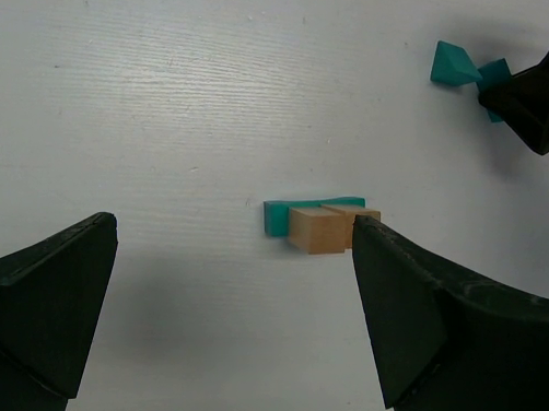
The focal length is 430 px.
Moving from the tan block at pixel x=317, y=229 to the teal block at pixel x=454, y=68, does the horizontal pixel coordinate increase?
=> Yes
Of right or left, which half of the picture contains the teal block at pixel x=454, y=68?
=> Right
